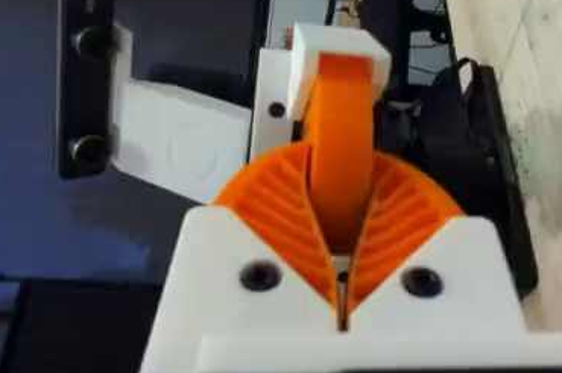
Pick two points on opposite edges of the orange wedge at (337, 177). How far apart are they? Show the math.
Actual size: about 5.6 cm
Edge pixels: (336, 254), (340, 53)
Apparent size = sqrt((340 - 336)^2 + (254 - 53)^2) = 201 px
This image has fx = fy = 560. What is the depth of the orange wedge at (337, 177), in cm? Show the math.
Depth = focal length * actual size / apparent size = 560 * 5.6 / 201 = 15.6 cm
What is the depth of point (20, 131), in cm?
229.4
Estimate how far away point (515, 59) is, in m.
0.439
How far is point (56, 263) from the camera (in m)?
2.086
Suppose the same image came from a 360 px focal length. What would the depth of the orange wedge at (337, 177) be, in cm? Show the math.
Depth = focal length * actual size / apparent size = 360 * 5.6 / 201 = 10.0 cm
